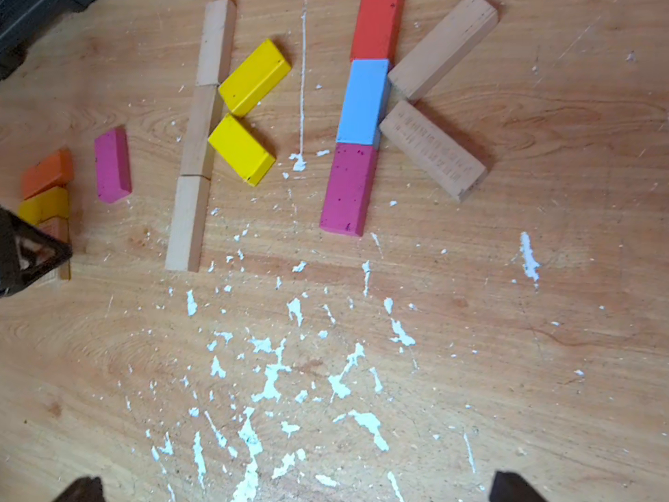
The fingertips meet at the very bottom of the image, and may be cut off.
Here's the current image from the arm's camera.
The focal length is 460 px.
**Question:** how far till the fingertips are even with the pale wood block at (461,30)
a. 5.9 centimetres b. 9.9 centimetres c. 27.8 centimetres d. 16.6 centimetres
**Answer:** c

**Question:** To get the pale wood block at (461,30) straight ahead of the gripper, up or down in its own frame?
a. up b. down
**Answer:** a

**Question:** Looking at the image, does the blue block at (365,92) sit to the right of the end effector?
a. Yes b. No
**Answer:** a

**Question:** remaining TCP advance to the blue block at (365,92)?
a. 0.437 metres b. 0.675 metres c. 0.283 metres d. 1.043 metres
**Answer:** c

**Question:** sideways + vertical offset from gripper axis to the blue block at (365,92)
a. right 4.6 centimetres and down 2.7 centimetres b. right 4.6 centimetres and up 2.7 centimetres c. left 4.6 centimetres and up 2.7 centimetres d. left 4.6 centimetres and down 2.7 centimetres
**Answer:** b

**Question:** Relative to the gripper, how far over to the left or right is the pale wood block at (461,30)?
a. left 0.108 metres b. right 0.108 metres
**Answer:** b

